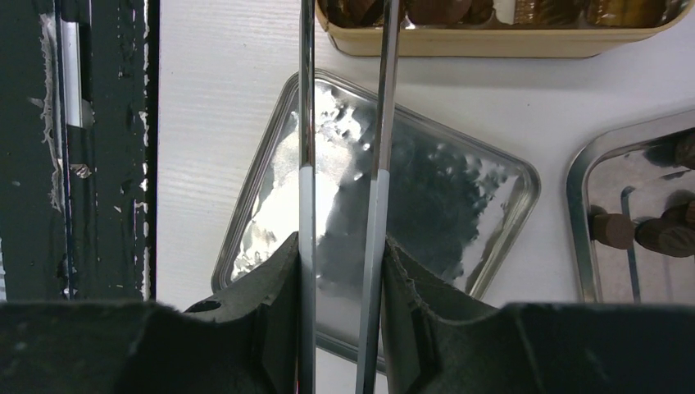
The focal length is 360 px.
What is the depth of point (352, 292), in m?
0.27
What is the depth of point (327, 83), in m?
0.24
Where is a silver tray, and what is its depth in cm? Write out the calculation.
Location: (626, 180)
Edge pixels: (568, 207), (670, 207)
Size in pixels = 670 - 568 = 102 px
Real size: about 7.3 cm
Depth = focal length * real size / size in pixels = 360 * 7.3 / 102 = 25.8 cm
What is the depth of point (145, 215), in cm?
26.3
